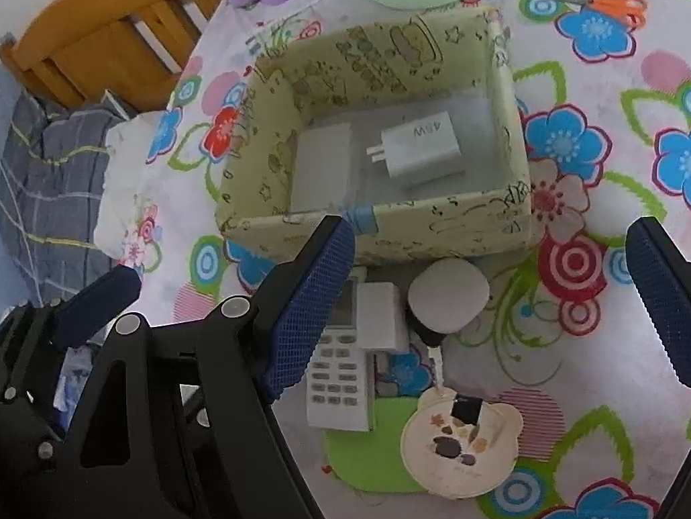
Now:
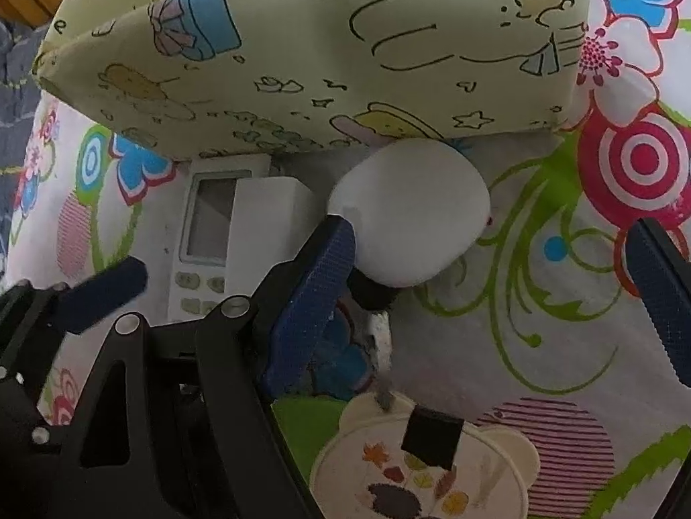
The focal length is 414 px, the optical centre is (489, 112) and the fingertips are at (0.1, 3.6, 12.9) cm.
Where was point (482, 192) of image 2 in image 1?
[485, 284]
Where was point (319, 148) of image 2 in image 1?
[396, 263]
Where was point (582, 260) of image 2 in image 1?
[541, 316]
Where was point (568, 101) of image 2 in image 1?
[528, 239]
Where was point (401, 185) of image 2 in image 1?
[445, 283]
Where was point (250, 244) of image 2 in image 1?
[371, 319]
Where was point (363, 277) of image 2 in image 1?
[425, 328]
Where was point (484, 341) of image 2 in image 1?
[491, 359]
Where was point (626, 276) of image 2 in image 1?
[565, 324]
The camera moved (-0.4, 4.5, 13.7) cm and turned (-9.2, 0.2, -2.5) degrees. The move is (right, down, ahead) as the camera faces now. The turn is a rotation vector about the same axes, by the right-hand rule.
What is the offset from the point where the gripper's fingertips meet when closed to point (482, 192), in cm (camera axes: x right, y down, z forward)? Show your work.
Match in image 1: (485, 284)
Lens distortion: too large to triangulate
Depth by eye: about 13.9 cm
Right of the camera = (x - centre x) * depth / focal length = (482 - 489) * 13.9 / 414 = -0.2 cm
Down from the camera = (y - centre y) * depth / focal length = (192 - 112) * 13.9 / 414 = 2.7 cm
Offset = (right, down, depth) - fingertips = (-0.2, 2.7, 13.9) - (0.1, 3.6, 12.9) = (-0.3, -0.9, 1.0) cm
Is that point where the fingertips would close? maybe
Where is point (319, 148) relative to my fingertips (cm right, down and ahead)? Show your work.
Match in image 1: (396, 263)
Lens distortion: small
With the camera's turn undone = (396, 263) rotated by (9.2, -0.2, 2.5) degrees = (394, 187)
Parallax in x = 394 - 319 = 75 px
Pixels from centre = 394 - 489 = -95 px
Depth = (focal length * move right - pixels from centre * move ahead) / parallax = (414 * (-0.4) - (-95) * 13.7) / 75 = (-165.6 - (-1301.5)) / 75 = 1135.9 / 75 = 15.1 cm
Right of the camera: about -6.6 cm
Down from the camera: about 1.4 cm
Offset = (right, down, depth) - fingertips = (-6.6, 1.4, 15.1) - (0.1, 3.6, 12.9) = (-6.7, -2.2, 2.2) cm
Is that point where the fingertips would close? no
